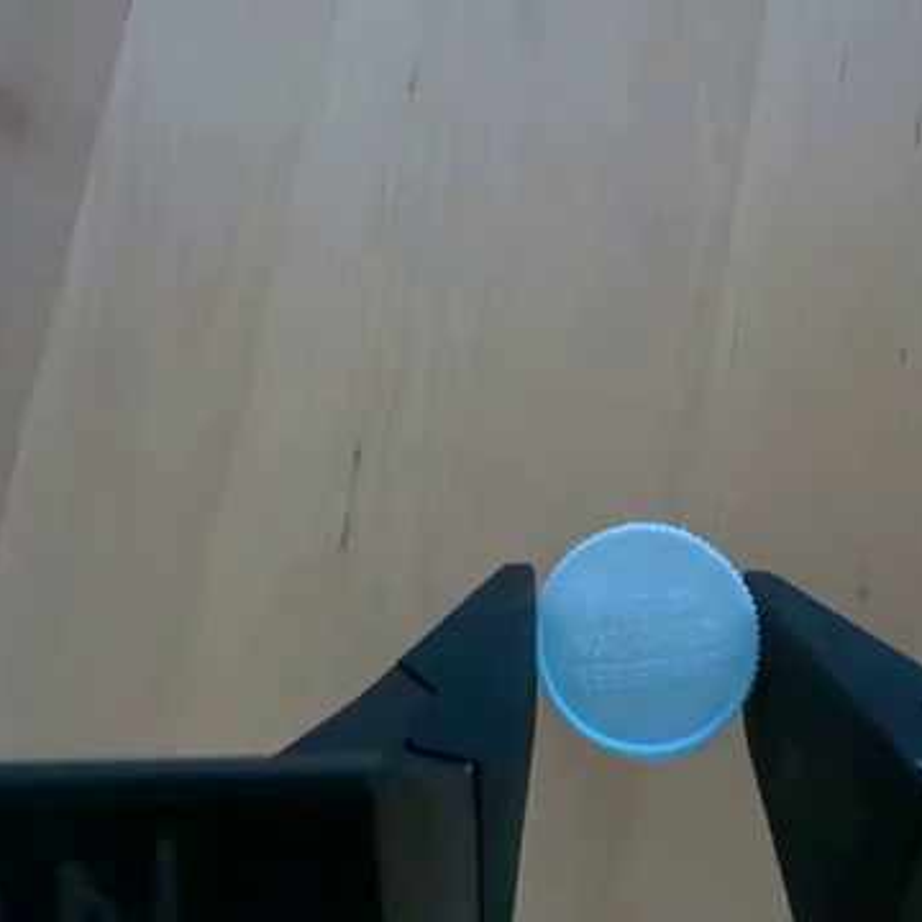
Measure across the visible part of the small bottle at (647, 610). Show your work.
Real span ~ 2.6 cm
Edges: (647, 523), (647, 756)
Span in pixels = 756 - 523 = 233 px
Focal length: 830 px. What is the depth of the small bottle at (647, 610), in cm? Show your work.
Distance = focal length * real span / span in pixels = 830 * 2.6 / 233 = 9.3 cm
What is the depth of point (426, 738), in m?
0.06
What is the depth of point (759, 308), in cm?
16.7
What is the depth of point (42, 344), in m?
0.18
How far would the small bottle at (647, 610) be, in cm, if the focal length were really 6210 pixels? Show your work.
Distance = focal length * real span / span in pixels = 6210 * 2.6 / 233 = 69.3 cm
